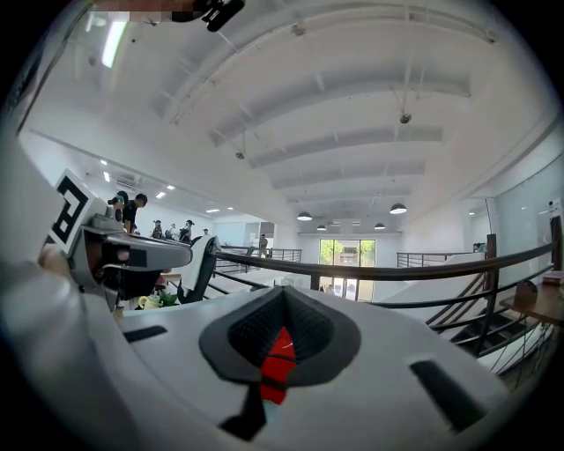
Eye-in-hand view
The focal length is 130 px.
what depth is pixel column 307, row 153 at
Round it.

3.42 m

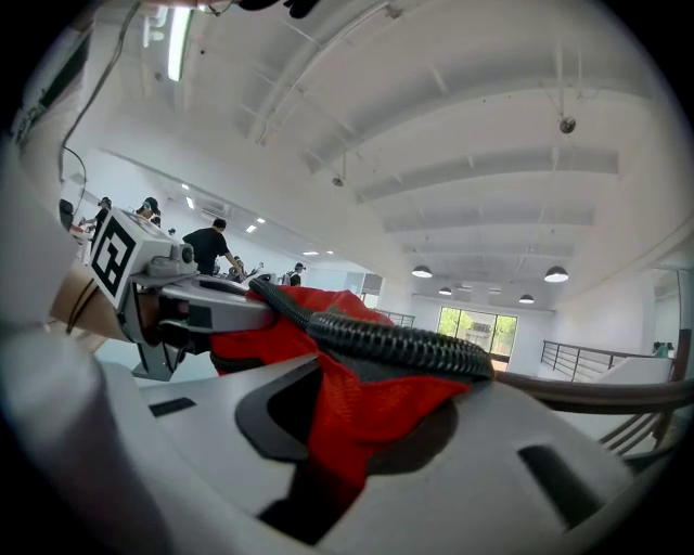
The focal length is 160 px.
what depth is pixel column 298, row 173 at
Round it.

3.14 m

